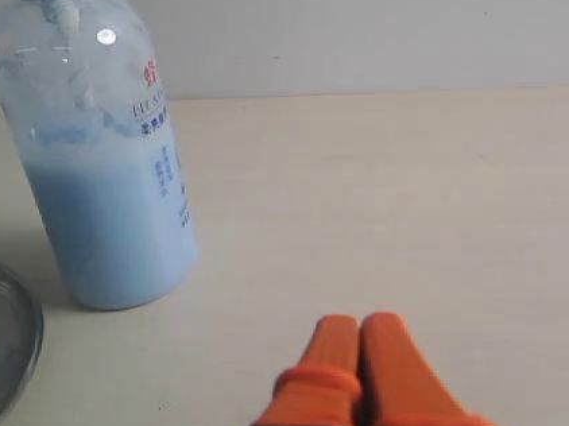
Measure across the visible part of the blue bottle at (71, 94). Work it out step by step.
Physical span ≈ 8.5 cm
Opposite edges: (5, 115), (156, 68)
Span in pixels = √((156 - 5)² + (115 - 68)²) = 158 px
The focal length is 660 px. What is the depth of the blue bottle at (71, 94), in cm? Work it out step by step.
Depth = focal length · physical span / span in pixels = 660 · 8.5 / 158 = 35.5 cm
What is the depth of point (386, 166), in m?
0.57
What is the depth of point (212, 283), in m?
0.45
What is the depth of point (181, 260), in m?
0.44
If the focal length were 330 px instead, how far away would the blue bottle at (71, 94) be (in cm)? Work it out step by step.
Depth = focal length · physical span / span in pixels = 330 · 8.5 / 158 = 17.8 cm
